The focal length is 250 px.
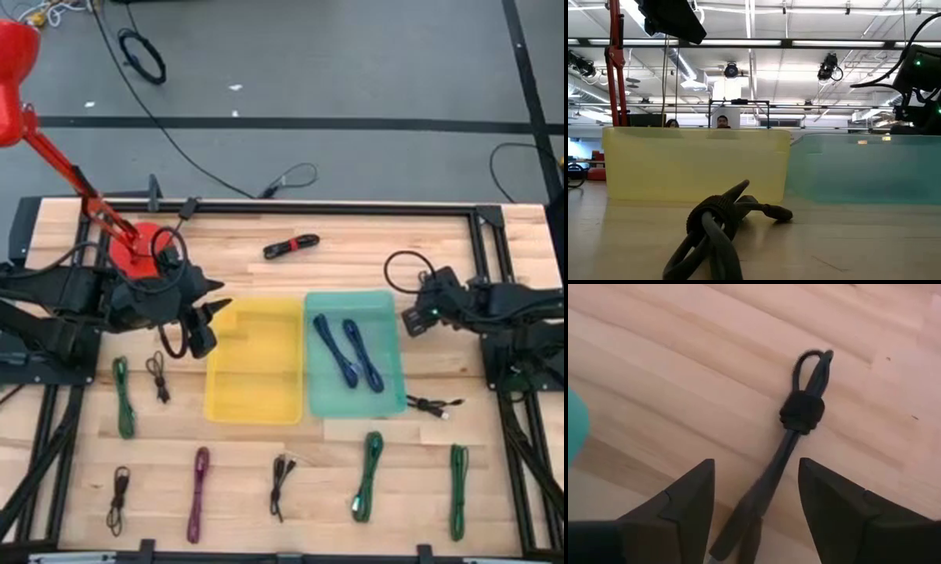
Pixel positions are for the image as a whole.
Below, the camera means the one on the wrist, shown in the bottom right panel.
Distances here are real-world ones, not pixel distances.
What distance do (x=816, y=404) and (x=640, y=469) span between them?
3.81 inches

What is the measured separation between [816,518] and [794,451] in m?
0.052

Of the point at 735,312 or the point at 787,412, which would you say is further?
the point at 735,312

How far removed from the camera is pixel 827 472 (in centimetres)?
9.3

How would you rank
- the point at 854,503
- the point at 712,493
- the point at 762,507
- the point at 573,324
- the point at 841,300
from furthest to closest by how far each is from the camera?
the point at 841,300, the point at 573,324, the point at 762,507, the point at 712,493, the point at 854,503

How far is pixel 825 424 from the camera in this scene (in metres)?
0.145

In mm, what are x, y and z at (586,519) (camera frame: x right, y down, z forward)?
(-83, 47, 117)

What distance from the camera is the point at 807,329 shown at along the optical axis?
160 millimetres

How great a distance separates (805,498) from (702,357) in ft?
0.320

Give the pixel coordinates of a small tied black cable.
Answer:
(800, 412)

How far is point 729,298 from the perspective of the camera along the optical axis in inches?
6.32

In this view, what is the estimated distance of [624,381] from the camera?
0.138 m

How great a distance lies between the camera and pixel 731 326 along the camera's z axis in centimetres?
15.5

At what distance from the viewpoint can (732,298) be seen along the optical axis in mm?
161

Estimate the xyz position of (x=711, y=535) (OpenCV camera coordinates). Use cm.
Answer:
(-2.1, 5.5, 12.3)

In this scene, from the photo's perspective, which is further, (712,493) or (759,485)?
(759,485)

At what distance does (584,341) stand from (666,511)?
0.134m

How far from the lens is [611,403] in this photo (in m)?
0.134
